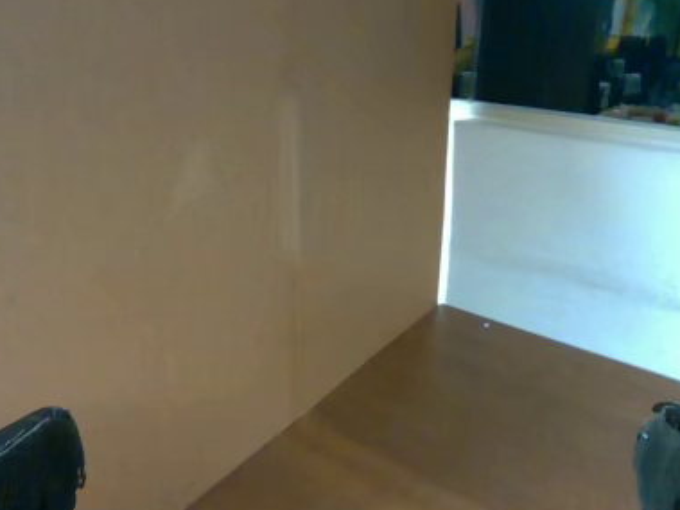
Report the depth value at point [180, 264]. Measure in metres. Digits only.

0.579

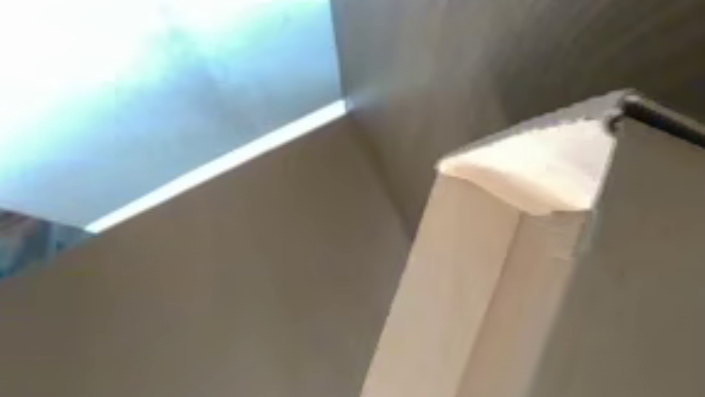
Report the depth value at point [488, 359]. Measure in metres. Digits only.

0.283

